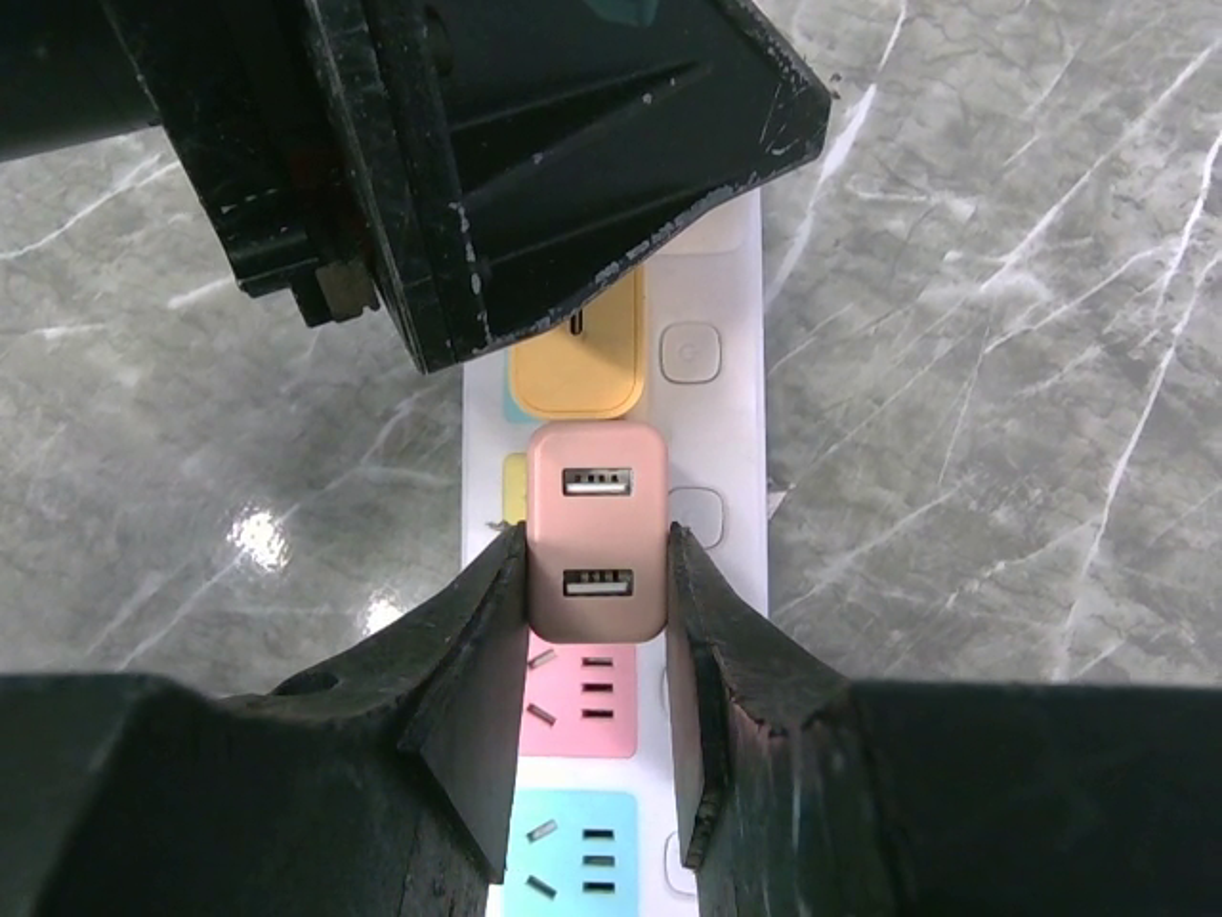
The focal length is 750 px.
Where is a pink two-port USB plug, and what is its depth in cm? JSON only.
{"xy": [596, 532], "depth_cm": 13.4}
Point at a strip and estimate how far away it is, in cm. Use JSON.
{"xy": [726, 438], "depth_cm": 17.8}
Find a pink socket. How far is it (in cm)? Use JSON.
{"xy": [583, 700], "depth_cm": 17.6}
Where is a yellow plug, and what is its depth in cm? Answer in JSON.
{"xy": [573, 367], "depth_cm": 14.7}
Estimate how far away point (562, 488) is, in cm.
13.6
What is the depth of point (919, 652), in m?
0.209
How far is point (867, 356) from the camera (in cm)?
21.7
